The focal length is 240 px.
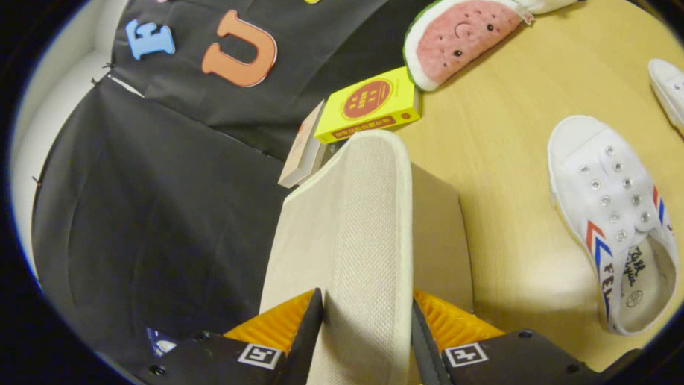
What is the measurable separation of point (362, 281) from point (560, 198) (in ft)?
0.664

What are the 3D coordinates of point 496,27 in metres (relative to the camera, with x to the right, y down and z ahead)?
(0.258, -0.331, 0.248)

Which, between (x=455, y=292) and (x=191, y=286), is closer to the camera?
(x=455, y=292)

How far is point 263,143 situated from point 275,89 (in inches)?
12.73

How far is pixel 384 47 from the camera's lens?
23.96 inches

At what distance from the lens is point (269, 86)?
2.643 ft

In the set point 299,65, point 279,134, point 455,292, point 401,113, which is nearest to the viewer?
point 455,292

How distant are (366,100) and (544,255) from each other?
49.0cm

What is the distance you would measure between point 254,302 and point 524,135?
3.656ft

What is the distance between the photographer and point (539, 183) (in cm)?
18.8

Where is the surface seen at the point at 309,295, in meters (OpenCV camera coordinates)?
(-0.022, 0.073, 0.137)

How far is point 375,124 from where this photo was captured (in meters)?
0.480

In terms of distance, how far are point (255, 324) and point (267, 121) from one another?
0.989 metres

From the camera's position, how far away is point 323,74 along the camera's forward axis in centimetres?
73.5

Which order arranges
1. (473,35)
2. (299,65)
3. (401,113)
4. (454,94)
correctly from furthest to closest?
(299,65), (401,113), (454,94), (473,35)

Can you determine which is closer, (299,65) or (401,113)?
(401,113)

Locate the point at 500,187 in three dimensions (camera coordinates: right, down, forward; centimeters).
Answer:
(18.2, -0.5, 23.5)

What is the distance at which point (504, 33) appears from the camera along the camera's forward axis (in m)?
0.257

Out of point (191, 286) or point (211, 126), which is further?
point (211, 126)

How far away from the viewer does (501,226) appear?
21.4 centimetres

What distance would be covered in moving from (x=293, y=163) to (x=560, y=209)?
1.951ft

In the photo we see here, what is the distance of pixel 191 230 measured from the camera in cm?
86.0

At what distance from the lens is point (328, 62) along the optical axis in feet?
2.273
